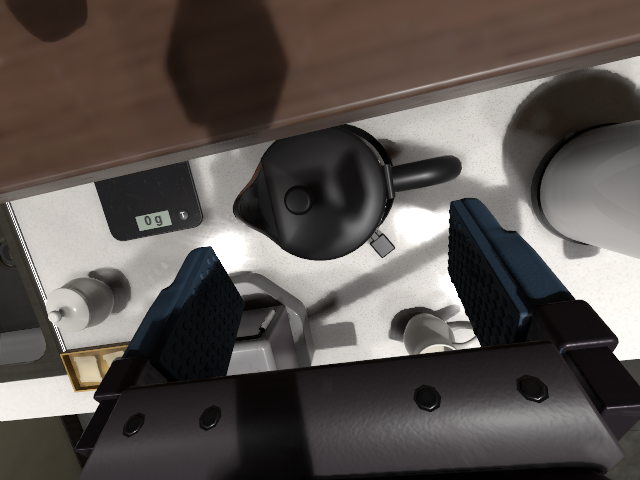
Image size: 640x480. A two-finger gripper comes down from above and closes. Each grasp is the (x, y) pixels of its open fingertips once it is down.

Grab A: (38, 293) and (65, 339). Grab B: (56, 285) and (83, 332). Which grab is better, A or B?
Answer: B

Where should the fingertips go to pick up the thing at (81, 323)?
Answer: [[57, 284], [86, 332]]

